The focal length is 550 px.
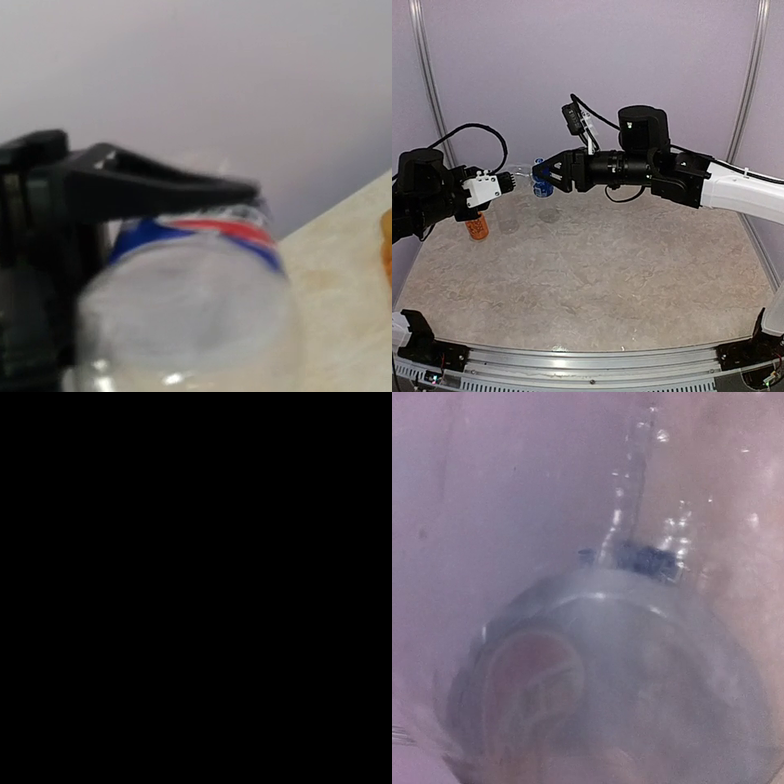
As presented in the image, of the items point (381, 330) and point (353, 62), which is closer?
point (381, 330)

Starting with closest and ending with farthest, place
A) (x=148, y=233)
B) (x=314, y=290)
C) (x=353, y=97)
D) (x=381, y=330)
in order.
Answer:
1. (x=148, y=233)
2. (x=381, y=330)
3. (x=314, y=290)
4. (x=353, y=97)

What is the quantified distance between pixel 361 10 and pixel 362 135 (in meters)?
0.17

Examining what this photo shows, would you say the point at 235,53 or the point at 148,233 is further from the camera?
the point at 235,53

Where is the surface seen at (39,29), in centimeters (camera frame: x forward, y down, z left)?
(53.9, -17.0, 16.0)

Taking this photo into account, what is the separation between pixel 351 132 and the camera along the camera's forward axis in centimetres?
70.2

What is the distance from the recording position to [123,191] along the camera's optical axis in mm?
190

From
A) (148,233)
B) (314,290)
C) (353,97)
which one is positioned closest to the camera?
(148,233)

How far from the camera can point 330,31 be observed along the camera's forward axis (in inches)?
24.86

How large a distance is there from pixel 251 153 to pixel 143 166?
471 mm

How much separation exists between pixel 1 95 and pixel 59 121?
0.07 m

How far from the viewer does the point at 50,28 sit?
1.776 ft

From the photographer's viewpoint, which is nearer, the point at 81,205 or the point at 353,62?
the point at 81,205

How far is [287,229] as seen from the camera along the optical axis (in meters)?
0.74

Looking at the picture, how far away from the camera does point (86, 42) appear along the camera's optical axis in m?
0.56

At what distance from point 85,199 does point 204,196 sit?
4.2 cm

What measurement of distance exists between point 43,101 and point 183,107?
0.512 ft

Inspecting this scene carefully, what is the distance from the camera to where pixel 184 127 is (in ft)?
2.08

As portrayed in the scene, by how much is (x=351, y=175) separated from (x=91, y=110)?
1.185 ft

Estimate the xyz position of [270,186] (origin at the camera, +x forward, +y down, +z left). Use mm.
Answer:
(703, -12, -96)

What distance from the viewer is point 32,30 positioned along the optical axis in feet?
1.76

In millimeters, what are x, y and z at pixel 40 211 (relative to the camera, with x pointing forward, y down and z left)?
(189, 6, 55)

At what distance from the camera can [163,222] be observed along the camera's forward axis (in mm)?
191
